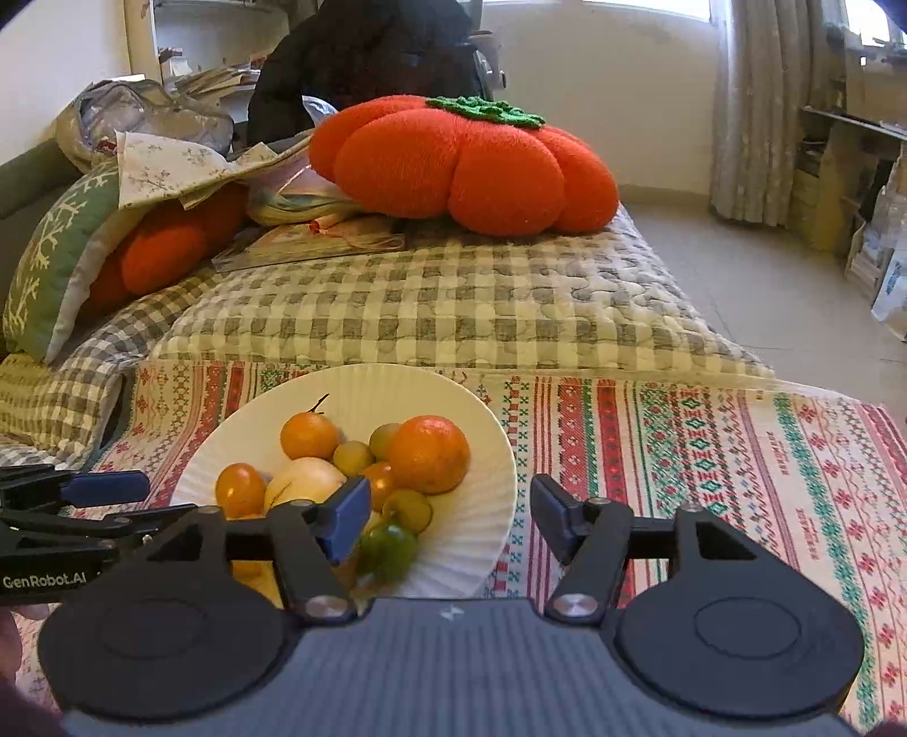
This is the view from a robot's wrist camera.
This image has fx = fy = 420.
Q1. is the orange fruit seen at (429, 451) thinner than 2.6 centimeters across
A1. no

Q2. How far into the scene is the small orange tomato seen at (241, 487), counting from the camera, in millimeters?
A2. 222 millimeters

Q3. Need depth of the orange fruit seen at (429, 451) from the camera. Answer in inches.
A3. 8 inches

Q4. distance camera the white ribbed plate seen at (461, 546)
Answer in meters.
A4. 0.20 meters

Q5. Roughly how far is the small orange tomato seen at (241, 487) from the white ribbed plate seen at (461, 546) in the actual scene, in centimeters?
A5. 13 centimeters

